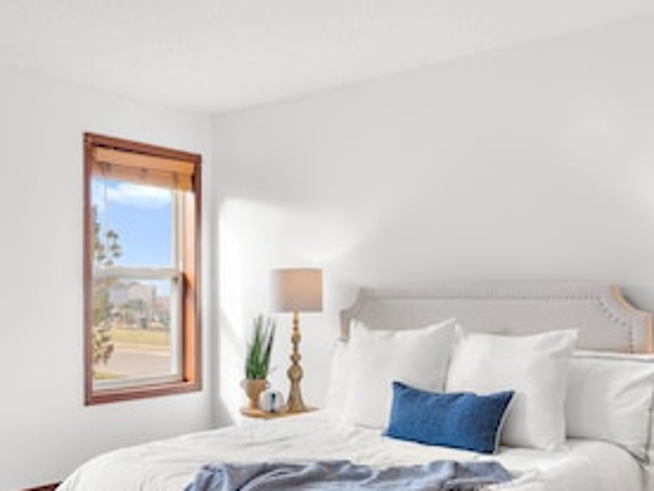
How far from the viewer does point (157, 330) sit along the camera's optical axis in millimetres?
5356

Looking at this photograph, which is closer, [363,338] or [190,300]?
[363,338]

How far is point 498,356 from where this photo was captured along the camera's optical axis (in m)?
3.53

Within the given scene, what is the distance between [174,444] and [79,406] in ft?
5.85

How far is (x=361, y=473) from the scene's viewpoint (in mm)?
2685

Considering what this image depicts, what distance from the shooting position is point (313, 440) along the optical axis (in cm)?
336

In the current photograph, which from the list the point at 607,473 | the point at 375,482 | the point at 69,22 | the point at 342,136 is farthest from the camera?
the point at 342,136

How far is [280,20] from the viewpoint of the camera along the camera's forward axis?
385 centimetres

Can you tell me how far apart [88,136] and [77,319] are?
1.14 m

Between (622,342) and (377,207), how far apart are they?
5.39 feet

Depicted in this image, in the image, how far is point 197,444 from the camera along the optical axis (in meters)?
3.11

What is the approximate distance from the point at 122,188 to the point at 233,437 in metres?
2.40

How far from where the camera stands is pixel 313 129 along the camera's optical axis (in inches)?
202

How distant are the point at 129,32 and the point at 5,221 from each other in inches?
51.5

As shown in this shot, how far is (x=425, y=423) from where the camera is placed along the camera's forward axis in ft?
11.0

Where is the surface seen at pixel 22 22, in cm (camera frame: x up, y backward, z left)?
(107, -374, 148)

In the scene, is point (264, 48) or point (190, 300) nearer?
point (264, 48)

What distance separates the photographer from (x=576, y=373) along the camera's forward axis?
3.59 meters

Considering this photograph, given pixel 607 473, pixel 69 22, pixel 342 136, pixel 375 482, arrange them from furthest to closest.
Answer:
pixel 342 136 > pixel 69 22 > pixel 607 473 > pixel 375 482

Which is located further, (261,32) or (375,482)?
(261,32)

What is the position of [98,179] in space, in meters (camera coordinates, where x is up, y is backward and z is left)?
(0.42, -4.92, 1.48)

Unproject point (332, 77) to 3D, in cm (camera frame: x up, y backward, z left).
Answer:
(99, -482, -1)

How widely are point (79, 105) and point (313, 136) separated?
1.49 metres
